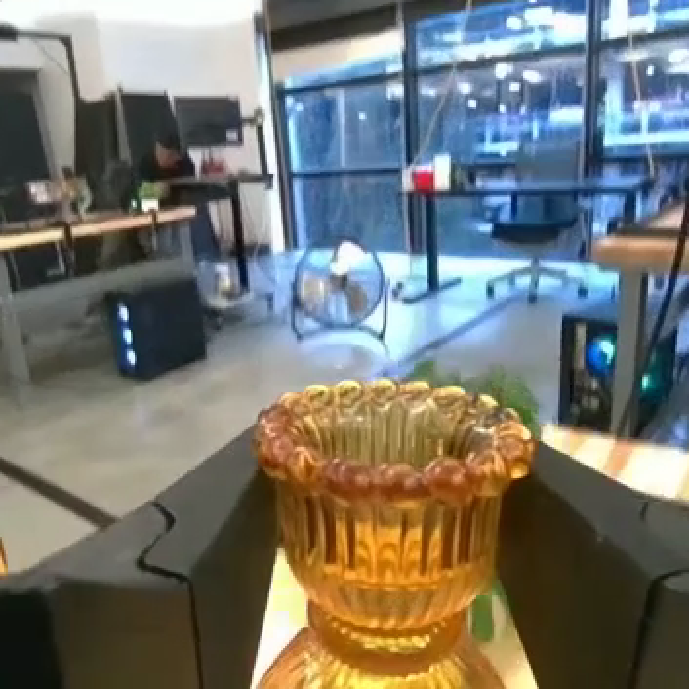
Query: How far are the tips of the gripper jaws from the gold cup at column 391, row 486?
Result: 2.7 cm
